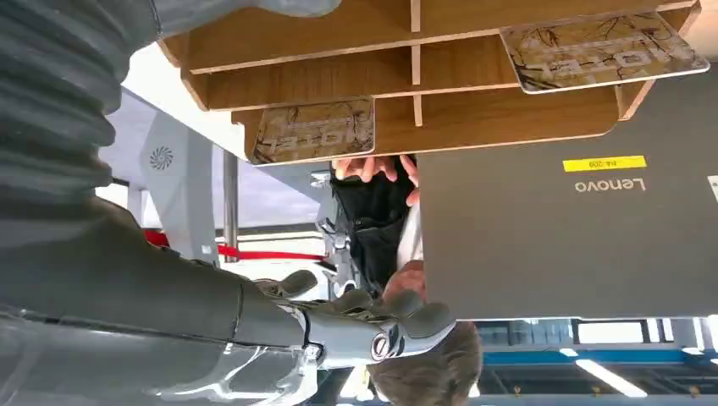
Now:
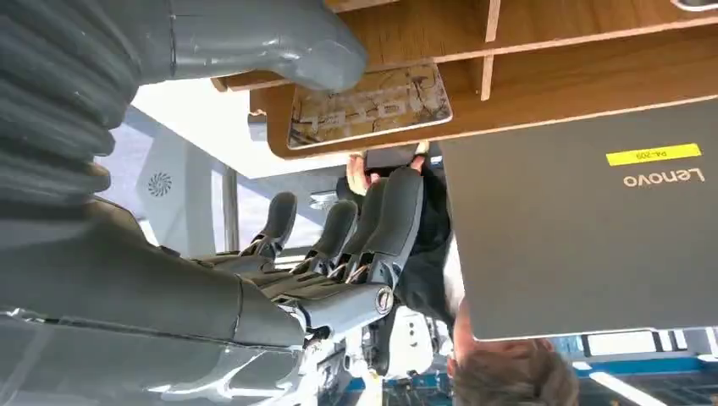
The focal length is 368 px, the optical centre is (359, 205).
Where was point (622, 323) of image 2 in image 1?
[557, 312]
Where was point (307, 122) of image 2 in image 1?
[268, 143]
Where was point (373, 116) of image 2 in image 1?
[317, 143]
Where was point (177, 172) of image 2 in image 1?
[179, 147]
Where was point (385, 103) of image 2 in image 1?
[328, 132]
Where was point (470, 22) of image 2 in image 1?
[403, 67]
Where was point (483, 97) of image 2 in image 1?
[417, 124]
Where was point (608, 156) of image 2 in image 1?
[564, 162]
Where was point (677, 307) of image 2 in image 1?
[605, 300]
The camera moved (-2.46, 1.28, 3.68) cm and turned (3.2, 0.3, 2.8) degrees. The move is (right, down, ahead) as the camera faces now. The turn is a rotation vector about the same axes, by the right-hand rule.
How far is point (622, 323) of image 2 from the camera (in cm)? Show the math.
In image 1: (557, 312)
Lens distortion: small
Without the rotation = (557, 312) rotated by (-3.2, -0.3, -2.8) degrees = (563, 324)
Shift in x = 563 - 622 = -59 px
Pixels from centre = 563 - 359 = 204 px
Depth = (focal length · move right - pixels from centre · move ahead) / shift = (368 · (-2.46) - 204 · 3.68) / (-59) = (-905.28 - 750.72) / (-59) = -1656 / (-59) = 28.1 cm
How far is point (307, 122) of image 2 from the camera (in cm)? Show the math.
In image 1: (268, 143)
Lens distortion: small
Without the rotation = (268, 143) rotated by (-3.2, -0.3, -2.8) degrees = (264, 168)
Shift in y = 168 - 122 = 46 px
Pixels from centre = 168 - 205 = -37 px
Depth = (focal length · move down - pixels from centre · move ahead) / shift = (368 · 1.28 - (-37) · 3.68) / 46 = (471.04 - (-136.16)) / 46 = 607.2 / 46 = 13.2 cm
